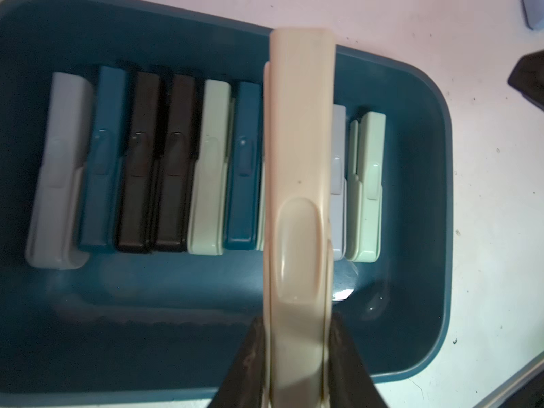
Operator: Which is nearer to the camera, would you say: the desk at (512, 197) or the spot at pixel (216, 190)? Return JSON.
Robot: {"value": "spot at pixel (216, 190)"}
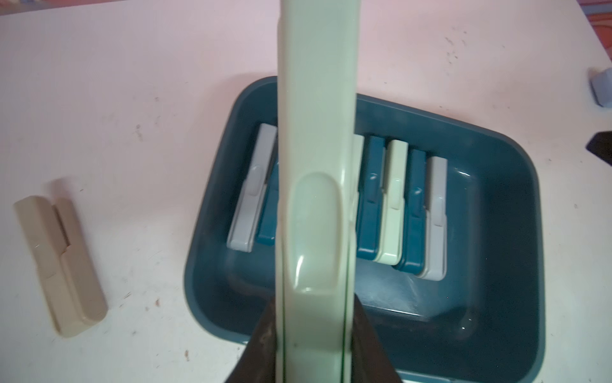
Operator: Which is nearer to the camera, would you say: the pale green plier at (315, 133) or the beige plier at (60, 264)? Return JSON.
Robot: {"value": "pale green plier"}
